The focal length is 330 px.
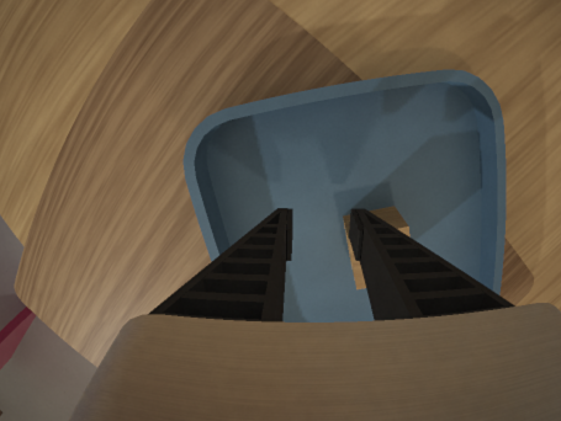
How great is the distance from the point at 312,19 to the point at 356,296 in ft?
0.539

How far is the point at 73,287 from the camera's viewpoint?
0.227 meters

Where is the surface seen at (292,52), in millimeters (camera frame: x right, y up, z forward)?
(6, 82, 158)

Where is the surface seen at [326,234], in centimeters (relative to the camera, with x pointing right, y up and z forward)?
(2.6, -1.4, 18.8)

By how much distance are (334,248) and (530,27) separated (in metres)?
0.183

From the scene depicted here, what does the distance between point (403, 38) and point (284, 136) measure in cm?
8.4

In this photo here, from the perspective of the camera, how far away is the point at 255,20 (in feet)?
0.503

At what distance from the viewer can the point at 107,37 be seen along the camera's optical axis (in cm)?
16.1

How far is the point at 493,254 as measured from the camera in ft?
0.540

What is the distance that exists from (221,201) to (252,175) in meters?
0.024

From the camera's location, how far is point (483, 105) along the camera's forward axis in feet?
0.462

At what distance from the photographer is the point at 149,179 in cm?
18.9

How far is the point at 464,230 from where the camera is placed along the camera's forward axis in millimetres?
180

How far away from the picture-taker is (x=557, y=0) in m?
0.125

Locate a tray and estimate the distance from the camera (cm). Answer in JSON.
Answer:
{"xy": [352, 166], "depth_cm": 17.3}
